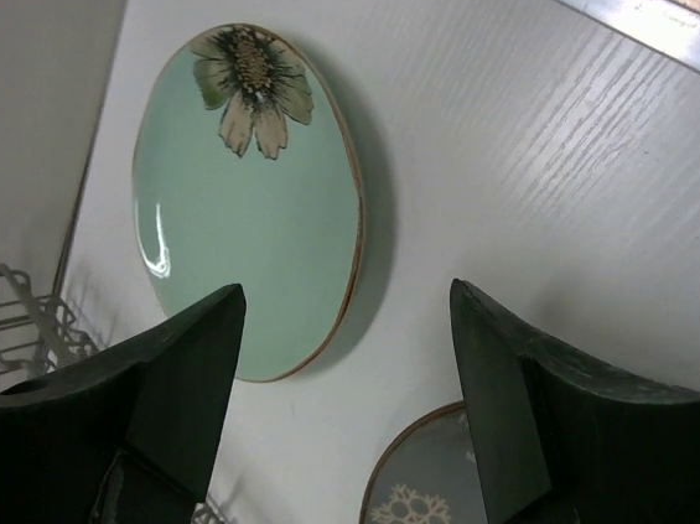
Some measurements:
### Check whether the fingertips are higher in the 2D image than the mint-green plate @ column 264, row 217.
No.

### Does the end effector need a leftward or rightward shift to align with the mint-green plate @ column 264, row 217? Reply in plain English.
To bring the tool in line with the mint-green plate @ column 264, row 217, nudge it left.

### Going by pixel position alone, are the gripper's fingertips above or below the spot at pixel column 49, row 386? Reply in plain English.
The gripper's fingertips appear above the spot at pixel column 49, row 386 in the 2D image.

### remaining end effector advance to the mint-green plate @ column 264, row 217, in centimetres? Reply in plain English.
Along the gripper's pointing direction, the mint-green plate @ column 264, row 217 lies ahead of the fingertips by 11.1cm.

